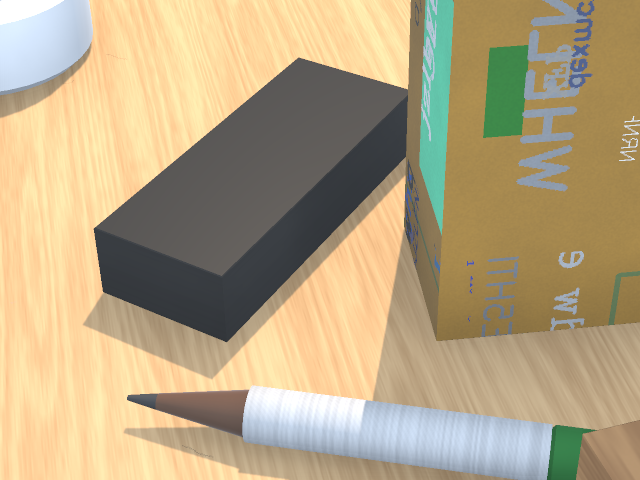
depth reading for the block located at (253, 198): 407 millimetres
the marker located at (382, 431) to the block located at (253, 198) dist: 94 millimetres
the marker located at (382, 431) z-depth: 345 millimetres
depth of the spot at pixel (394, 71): 514 millimetres
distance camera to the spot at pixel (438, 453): 343 millimetres
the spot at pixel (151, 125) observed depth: 486 millimetres
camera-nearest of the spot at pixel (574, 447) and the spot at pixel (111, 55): The spot at pixel (574, 447)
